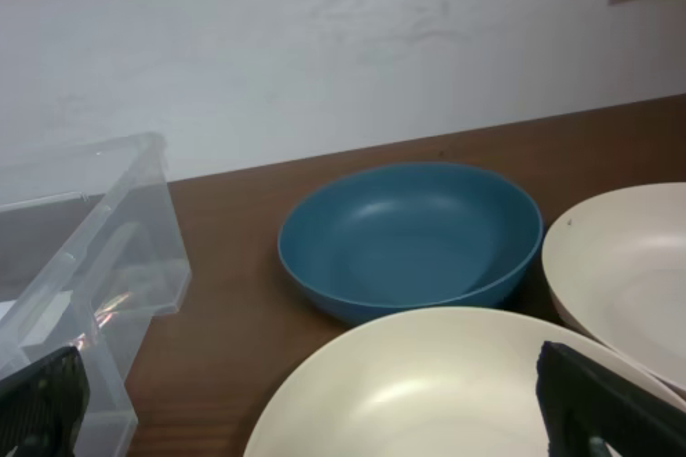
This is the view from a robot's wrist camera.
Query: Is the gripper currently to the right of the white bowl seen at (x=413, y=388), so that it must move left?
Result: No.
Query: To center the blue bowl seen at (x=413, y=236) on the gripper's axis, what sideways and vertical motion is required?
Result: 10.1 centimetres right, 12.5 centimetres down.
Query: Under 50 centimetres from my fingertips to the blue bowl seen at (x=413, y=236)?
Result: Yes.
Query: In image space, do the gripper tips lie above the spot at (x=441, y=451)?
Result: Yes.
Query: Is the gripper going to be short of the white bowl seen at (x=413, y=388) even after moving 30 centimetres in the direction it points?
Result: No.
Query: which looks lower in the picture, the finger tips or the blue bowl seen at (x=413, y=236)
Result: The finger tips.
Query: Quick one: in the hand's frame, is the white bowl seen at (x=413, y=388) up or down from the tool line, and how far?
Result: 14.0 centimetres down.
